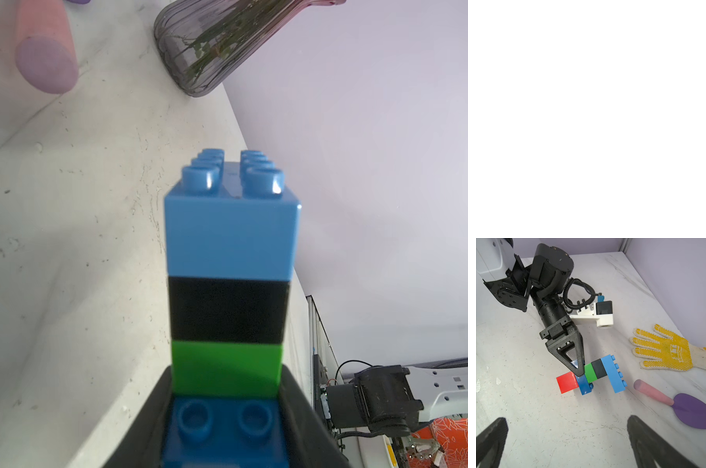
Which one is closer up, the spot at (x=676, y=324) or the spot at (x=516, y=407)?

The spot at (x=516, y=407) is nearer.

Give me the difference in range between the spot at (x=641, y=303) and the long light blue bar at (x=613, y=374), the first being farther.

28.5 centimeters more distance.

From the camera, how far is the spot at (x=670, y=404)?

I'd say 36.4 centimeters.

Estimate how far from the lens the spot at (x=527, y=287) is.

Roughly 22.6 centimeters from the viewpoint.

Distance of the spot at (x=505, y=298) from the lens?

22.5 centimeters from the camera.

